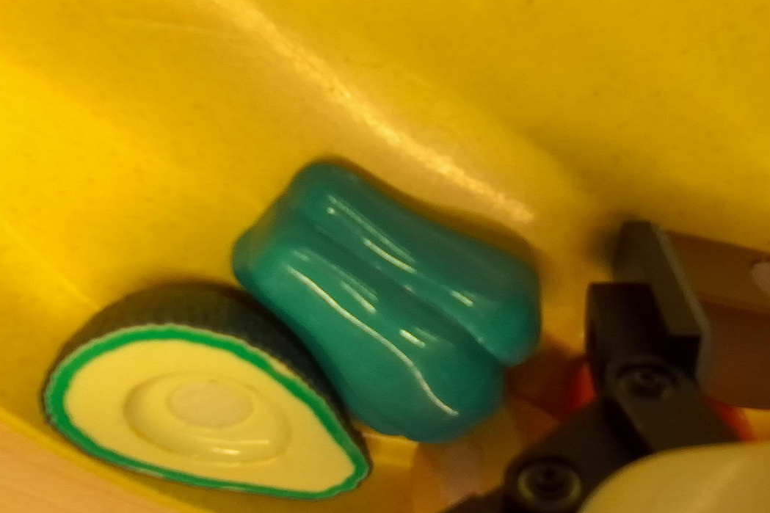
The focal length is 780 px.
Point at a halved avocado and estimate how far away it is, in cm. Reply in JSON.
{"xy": [211, 409], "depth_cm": 15.0}
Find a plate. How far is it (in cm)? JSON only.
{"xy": [653, 21], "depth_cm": 12.9}
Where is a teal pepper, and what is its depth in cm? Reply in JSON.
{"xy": [388, 301], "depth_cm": 13.9}
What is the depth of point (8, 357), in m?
0.151
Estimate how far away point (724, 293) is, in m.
0.137
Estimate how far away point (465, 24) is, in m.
0.129
